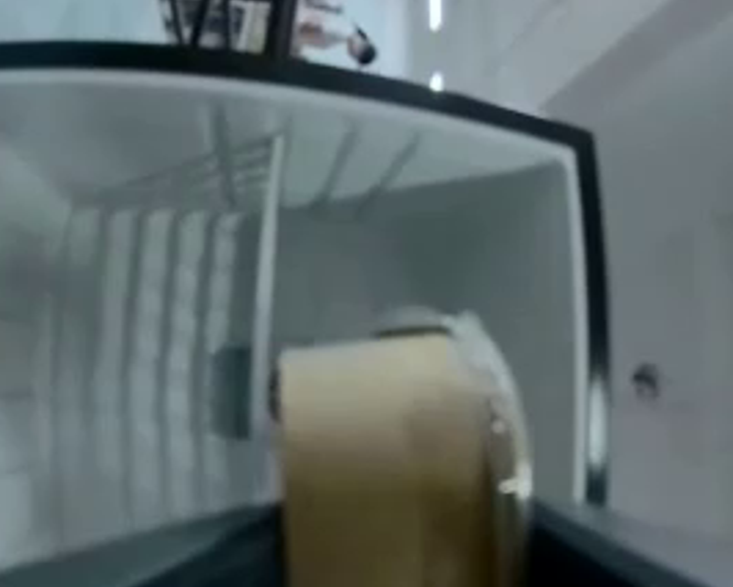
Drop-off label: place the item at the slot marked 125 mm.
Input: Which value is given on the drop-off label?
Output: The drop-off label gives 125 mm.
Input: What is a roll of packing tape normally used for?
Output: Sealing boxes and parcels
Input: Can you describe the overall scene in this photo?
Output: A blurry wrist-camera view looks into a pale, open bin-like space with a dark rim and a divider down the middle. A tan, rounded object resembling a roll of tape is in the foreground, with ridges or slats on the left side. Pale surfaces surround it, and a few darker items show at the top.
Input: Roughly how far is point (x=191, y=136) from the container at (x=398, y=530) in the actual scene?
Output: Around 262 millimetres.
Input: Looking at this photo, what's the depth of the container at (x=398, y=530)?
Output: Around 74 millimetres.
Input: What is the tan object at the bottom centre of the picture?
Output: It looks like a roll of tape
